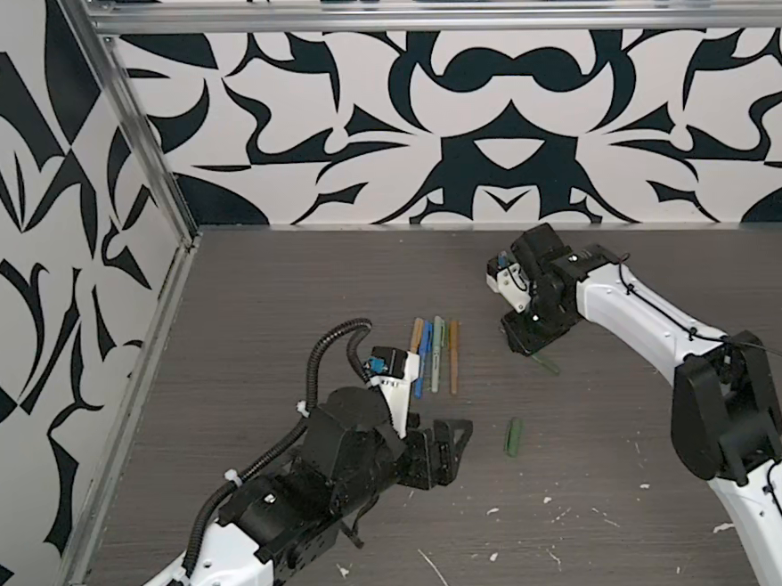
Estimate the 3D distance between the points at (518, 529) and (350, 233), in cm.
62.4
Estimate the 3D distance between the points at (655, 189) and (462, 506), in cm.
68.6
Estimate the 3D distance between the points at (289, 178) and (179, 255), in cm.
27.3
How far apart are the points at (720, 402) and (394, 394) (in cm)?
32.3
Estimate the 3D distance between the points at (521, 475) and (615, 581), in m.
0.18
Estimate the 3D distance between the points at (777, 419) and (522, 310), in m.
0.39
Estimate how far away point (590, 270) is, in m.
0.78
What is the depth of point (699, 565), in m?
0.86
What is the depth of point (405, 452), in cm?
69.3
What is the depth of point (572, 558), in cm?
86.4
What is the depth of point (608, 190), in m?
1.24
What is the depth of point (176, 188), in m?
1.22
